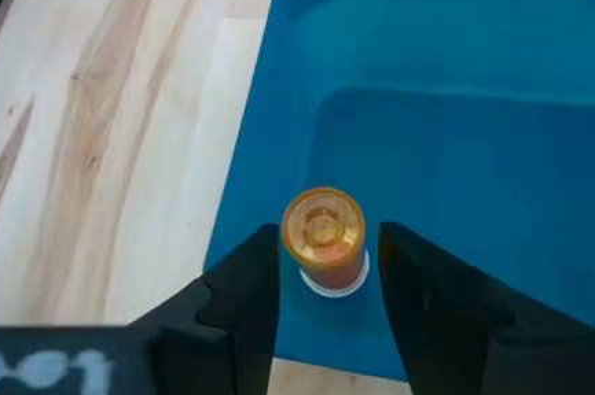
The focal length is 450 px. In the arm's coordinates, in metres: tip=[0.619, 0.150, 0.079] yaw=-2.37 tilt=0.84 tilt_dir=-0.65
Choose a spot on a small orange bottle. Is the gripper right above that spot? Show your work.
Small orange bottle: at (322, 224)
Going straight down, the gripper lands at: (334, 244)
Offset right in the picture ≈ -0.002 m
Offset up in the picture ≈ 0.005 m
Picture right, in the arm's axes = (cos(yaw), sin(yaw)) = (cos(-2.37), sin(-2.37)) = (-0.717, -0.697)
Picture up, in the arm's axes = (-sin(yaw), cos(yaw)) = (0.697, -0.717)
Move = offset right × picture right + offset up × picture up = -0.002 × (-0.717, -0.697) + 0.005 × (0.697, -0.717) = (0.005, -0.002) m
Goal = tip + move = (0.619, 0.150) + (0.005, -0.002) = (0.624, 0.148) m
Distance to move = √(0.005² + (-0.002)²) = 0.005 m
Lined up (within 0.02 m)? 0.005 < 0.02, so yes
